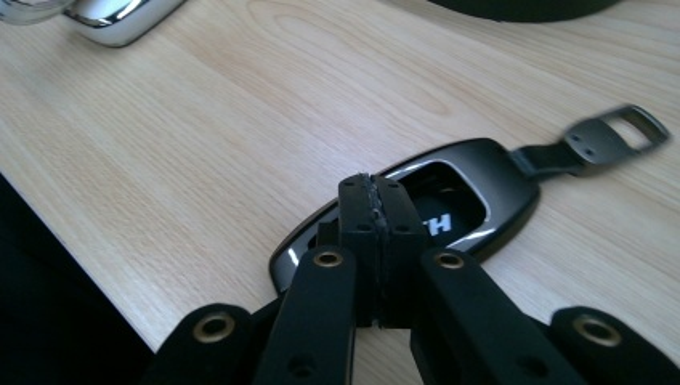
pixel <435, 271> vs pixel <101, 209> nearer: pixel <435, 271>
closest between pixel <148, 260> and pixel <364, 106>: pixel <148, 260>
pixel <393, 169> distance from viewpoint (cm): 10.7
camera depth of pixel <619, 79> (cm): 15.0
depth at pixel <194, 188> (cm): 13.2
pixel <194, 188> / pixel <364, 106> distance (cm): 7.6
